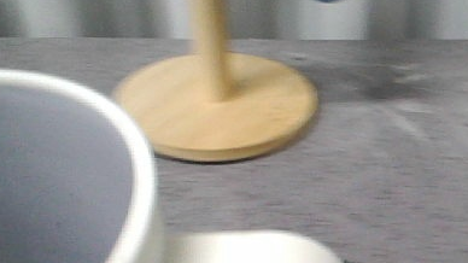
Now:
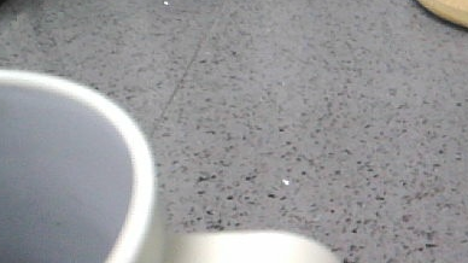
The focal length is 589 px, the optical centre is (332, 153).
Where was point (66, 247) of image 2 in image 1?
moved
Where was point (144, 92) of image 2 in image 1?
out of view
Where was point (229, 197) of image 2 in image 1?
out of view
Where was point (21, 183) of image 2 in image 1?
moved
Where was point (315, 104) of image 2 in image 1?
out of view
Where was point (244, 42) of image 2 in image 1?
out of view
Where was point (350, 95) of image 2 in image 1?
out of view
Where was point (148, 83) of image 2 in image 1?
out of view
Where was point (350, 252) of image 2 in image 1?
out of view
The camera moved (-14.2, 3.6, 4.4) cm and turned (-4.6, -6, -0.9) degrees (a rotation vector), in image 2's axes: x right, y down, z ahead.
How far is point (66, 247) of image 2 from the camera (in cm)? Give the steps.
Match in image 1: it moved, so can't triangulate
Depth by eye: about 10.9 cm
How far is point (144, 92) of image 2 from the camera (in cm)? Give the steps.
Match in image 1: out of view, so can't triangulate
Depth by eye: about 27.0 cm
